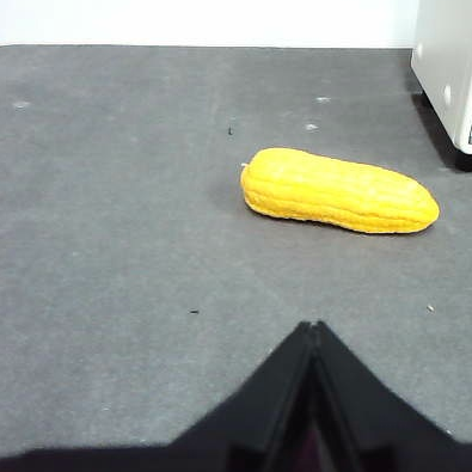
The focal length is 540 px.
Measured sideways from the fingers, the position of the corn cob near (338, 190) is 1.7 cm right.
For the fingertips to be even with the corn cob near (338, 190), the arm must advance 23.4 cm.
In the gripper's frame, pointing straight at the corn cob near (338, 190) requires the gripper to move down.
